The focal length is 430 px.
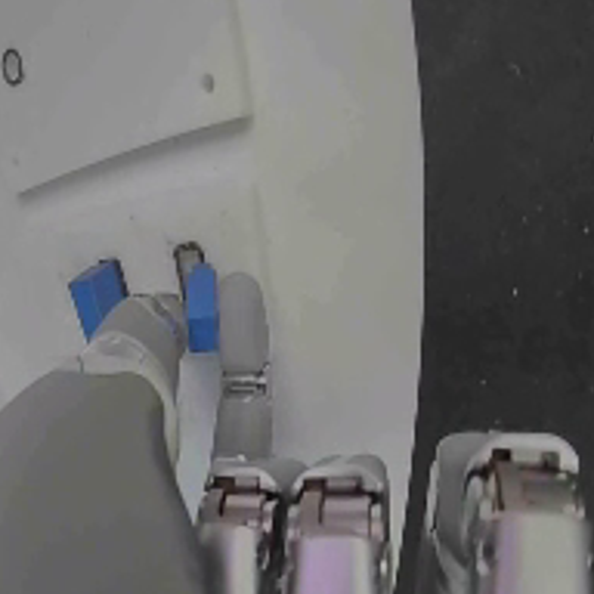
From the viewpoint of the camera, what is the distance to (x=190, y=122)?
5.16 inches

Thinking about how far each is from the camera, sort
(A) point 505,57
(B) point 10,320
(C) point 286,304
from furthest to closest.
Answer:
1. (B) point 10,320
2. (C) point 286,304
3. (A) point 505,57

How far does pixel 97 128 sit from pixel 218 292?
0.213 feet

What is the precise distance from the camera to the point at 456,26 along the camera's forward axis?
121 mm

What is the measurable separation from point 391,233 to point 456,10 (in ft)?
0.195

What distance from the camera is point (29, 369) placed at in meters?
0.198

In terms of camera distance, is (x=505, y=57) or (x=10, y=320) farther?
(x=10, y=320)

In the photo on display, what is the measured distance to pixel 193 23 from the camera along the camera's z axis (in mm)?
121

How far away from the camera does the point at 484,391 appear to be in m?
0.152

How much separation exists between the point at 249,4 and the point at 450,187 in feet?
0.248

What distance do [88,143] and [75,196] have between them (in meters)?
0.026

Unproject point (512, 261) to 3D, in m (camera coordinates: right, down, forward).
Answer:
(0.072, -0.012, 0.137)

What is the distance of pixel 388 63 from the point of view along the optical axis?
0.123 metres

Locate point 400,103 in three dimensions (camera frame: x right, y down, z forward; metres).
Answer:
(0.032, -0.046, 0.125)

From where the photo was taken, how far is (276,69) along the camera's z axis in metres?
0.129

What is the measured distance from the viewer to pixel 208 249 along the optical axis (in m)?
0.144

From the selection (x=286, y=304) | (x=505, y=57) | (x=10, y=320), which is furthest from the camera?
(x=10, y=320)

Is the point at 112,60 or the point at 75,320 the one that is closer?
the point at 112,60

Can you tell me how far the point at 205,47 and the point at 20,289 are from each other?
0.136 meters

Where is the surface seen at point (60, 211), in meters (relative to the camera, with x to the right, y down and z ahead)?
(-0.098, -0.033, 0.161)

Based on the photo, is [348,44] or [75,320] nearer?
[348,44]

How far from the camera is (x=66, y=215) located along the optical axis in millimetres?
160

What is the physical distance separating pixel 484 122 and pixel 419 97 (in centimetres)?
2.3
